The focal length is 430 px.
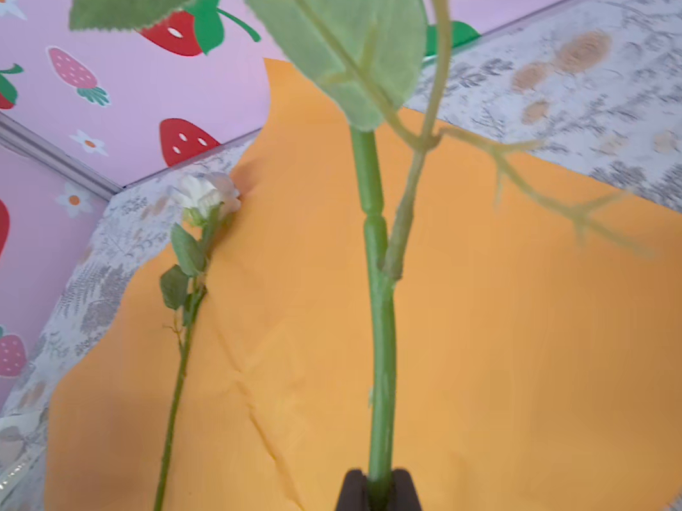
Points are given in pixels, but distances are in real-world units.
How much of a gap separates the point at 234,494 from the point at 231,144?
0.465m

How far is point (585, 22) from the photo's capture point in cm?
32.1

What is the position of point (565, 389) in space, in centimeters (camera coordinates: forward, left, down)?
(21.7, -11.9, 6.6)

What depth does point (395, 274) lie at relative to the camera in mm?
87

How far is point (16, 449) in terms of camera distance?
622 millimetres

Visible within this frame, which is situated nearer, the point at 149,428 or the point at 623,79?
the point at 623,79

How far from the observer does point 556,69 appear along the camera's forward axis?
32.0cm

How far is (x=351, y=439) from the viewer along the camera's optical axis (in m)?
0.289

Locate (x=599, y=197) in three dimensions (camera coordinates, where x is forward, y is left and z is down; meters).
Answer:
(0.249, -0.159, -0.034)

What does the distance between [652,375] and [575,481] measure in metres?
0.060

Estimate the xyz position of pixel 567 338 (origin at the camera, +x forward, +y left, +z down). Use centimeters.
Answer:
(22.8, -12.6, 4.3)

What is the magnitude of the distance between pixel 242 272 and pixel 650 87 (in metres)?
0.386

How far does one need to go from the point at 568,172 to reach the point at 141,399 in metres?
0.458

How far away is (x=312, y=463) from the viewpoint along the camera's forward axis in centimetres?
30.1

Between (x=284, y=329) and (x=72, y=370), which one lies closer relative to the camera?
(x=284, y=329)

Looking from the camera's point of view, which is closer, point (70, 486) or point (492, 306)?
point (492, 306)

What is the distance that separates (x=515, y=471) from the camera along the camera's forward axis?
8.43 inches

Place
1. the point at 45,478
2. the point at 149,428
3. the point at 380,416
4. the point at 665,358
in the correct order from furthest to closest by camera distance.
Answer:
1. the point at 45,478
2. the point at 149,428
3. the point at 665,358
4. the point at 380,416

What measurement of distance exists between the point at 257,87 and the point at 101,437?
43.0cm

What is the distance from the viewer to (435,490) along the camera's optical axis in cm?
23.6

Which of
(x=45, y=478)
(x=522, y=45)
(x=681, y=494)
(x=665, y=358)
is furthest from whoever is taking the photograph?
(x=45, y=478)

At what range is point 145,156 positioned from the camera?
0.803 m

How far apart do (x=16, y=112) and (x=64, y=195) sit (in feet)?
0.508
